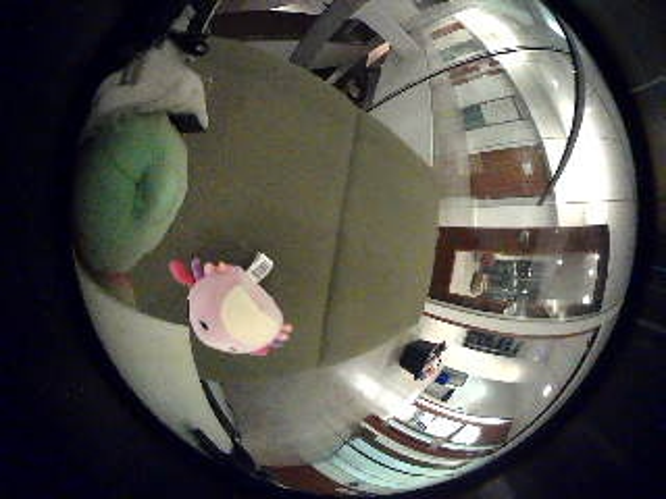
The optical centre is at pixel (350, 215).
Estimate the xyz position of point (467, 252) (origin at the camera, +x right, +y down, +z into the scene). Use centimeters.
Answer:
(119.0, 42.6, 135.2)

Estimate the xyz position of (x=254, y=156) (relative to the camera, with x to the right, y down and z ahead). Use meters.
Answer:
(-0.165, -0.092, 0.227)

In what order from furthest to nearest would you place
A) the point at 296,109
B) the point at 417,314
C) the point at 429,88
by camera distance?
1. the point at 429,88
2. the point at 417,314
3. the point at 296,109

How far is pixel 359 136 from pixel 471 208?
1.666 metres

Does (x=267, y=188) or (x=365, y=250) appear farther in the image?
(x=365, y=250)

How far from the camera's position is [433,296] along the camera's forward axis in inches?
56.26

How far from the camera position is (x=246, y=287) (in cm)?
15.3

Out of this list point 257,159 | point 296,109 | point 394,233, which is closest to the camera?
point 257,159

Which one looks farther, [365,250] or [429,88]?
[429,88]

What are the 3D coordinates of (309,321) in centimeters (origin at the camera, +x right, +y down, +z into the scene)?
(-9.3, 23.3, 28.0)

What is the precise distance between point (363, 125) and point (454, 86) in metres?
3.089

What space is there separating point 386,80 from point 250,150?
492.7 cm

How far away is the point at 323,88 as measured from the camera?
309 mm

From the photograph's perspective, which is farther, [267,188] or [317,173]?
[317,173]

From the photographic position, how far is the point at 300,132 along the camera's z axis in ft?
0.917

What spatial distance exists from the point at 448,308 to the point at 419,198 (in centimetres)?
125.6

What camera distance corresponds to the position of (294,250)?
271mm

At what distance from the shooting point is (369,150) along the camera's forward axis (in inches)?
15.75

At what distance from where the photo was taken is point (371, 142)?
0.407 m

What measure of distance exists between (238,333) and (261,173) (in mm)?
235

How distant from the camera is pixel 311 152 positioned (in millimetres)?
295

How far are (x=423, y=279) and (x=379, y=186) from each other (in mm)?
474

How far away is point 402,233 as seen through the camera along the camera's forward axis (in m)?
0.493
